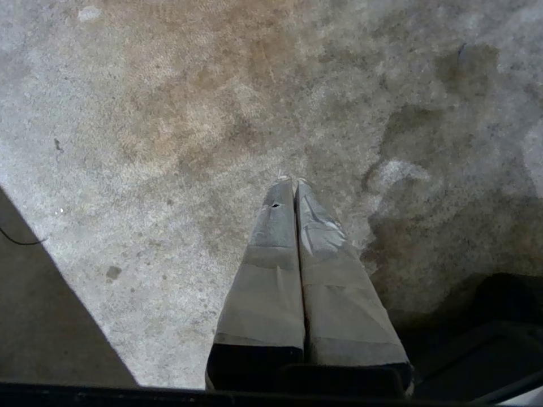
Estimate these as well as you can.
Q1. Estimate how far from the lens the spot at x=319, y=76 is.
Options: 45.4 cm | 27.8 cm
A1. 45.4 cm

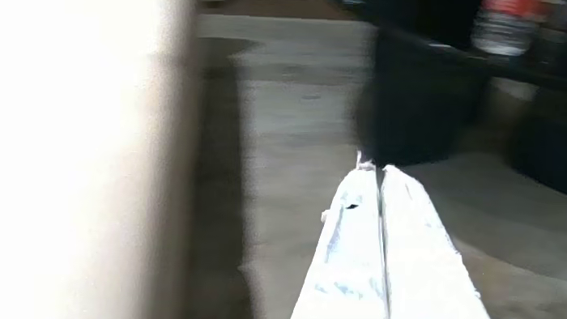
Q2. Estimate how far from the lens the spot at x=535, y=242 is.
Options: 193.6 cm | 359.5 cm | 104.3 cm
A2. 104.3 cm

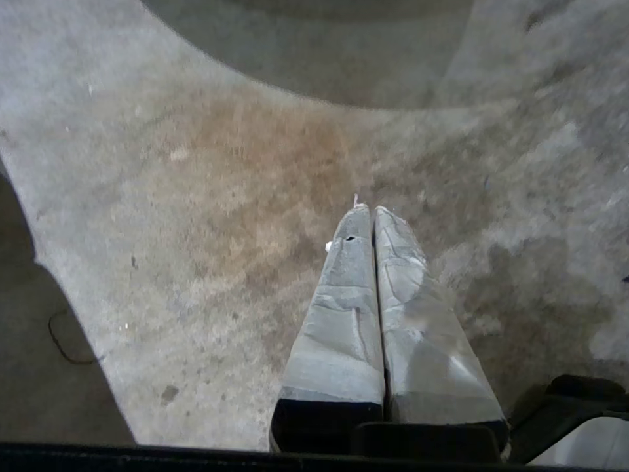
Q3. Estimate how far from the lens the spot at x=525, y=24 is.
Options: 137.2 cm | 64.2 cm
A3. 64.2 cm

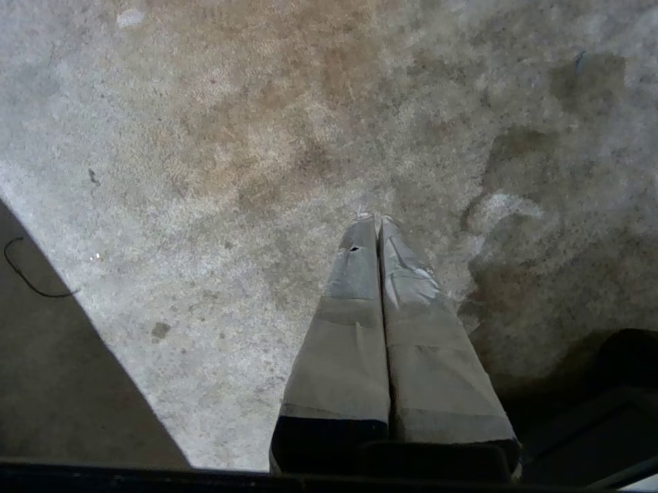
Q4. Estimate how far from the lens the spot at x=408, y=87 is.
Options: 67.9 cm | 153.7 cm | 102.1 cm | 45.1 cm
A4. 45.1 cm

